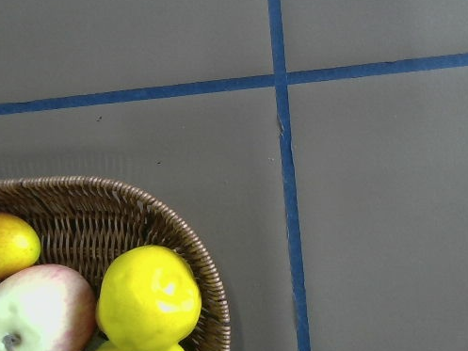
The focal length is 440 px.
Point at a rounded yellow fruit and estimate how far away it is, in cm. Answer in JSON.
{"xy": [151, 300], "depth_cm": 29.5}
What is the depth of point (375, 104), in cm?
35.0
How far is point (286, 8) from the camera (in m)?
0.36
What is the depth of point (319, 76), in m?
0.35
